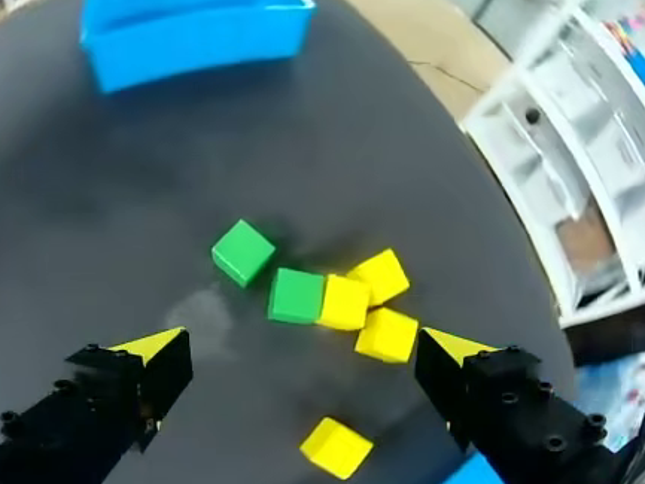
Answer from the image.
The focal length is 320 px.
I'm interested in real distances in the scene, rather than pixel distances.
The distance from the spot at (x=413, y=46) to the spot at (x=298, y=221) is 174.6 cm.
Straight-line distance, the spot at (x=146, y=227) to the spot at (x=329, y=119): 18.6 cm.
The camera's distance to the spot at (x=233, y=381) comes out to 18.7 cm.
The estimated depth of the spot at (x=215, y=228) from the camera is 21.8 cm.
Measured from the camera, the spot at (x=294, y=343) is 20.6 cm away.
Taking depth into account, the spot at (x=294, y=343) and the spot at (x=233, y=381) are 4.9 cm apart.
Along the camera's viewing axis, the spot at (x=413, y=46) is 149.2 cm out.
